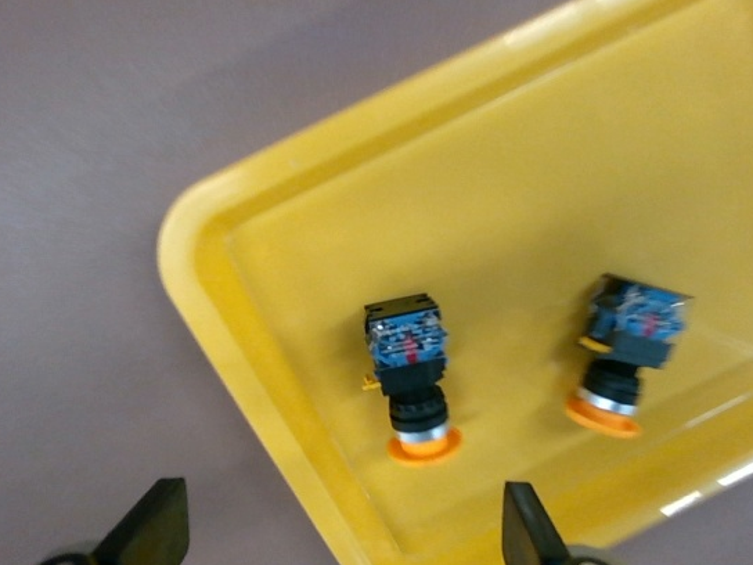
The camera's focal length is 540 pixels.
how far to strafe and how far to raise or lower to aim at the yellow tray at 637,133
13.6 cm to the right and 12.9 cm up, roughly.
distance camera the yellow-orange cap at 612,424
Its depth is about 27.1 cm.
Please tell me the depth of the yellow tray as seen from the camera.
Roughly 26.5 cm.
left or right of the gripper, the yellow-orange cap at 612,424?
From what I can see, right.
